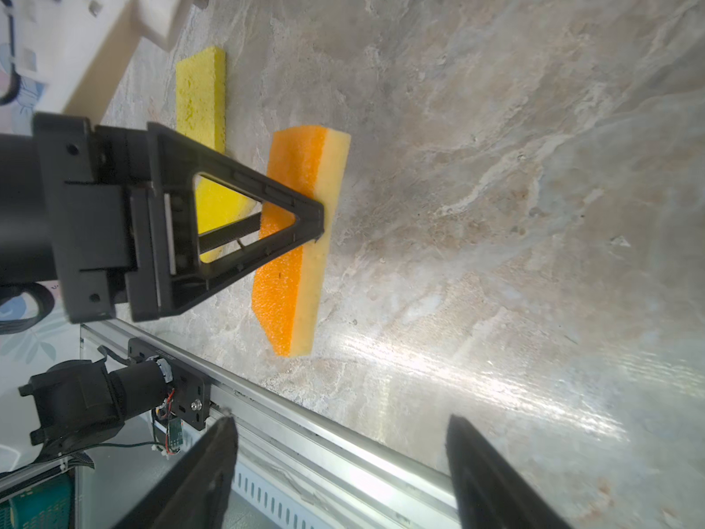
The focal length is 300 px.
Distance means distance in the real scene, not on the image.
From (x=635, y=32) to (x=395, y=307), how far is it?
0.22 m

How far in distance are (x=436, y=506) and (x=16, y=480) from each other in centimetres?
85.4

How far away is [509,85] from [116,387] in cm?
50.2

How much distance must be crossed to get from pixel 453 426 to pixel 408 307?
0.16 m

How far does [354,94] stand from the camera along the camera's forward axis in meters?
0.27

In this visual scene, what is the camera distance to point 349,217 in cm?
27.3

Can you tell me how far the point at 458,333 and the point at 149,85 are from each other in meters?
0.52

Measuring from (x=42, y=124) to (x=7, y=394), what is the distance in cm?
36.8

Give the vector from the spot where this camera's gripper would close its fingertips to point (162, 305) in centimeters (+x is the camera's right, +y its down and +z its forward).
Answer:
(-6.5, -3.7, 1.2)

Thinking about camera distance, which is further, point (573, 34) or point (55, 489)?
point (55, 489)

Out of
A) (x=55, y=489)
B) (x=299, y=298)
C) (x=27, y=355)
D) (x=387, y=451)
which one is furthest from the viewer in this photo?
(x=55, y=489)

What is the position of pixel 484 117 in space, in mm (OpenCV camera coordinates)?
(94, -99, 217)

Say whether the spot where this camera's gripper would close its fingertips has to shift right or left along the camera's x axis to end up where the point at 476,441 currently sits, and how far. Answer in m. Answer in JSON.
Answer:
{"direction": "right", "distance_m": 0.037}

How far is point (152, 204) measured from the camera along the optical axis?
99 mm

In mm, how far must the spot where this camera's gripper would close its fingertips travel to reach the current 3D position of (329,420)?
222

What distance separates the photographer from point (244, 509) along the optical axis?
35.4cm

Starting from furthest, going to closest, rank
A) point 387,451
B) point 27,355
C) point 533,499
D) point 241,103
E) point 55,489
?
1. point 55,489
2. point 27,355
3. point 241,103
4. point 387,451
5. point 533,499

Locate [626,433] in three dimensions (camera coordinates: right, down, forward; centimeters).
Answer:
(16.6, 9.6, 18.7)

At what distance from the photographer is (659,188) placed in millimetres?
176

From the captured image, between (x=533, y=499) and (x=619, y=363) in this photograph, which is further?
(x=619, y=363)

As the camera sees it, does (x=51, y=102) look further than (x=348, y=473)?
No

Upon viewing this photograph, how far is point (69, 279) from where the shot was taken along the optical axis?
9.4cm

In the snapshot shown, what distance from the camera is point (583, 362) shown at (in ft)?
0.64

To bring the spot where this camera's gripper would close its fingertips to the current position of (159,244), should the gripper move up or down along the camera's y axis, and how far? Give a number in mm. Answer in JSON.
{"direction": "up", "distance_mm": 57}

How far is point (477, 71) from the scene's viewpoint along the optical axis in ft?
0.71

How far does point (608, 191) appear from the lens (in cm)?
18.6

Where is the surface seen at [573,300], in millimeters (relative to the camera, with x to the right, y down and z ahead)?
(142, 22, 197)
